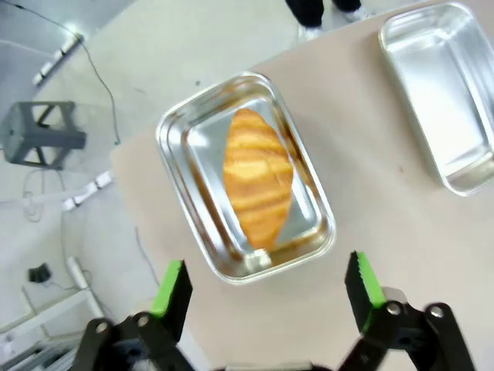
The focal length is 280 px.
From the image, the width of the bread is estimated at 6.7cm.
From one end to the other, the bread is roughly 12.4cm.
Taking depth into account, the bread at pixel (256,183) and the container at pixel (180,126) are 10.3cm apart.
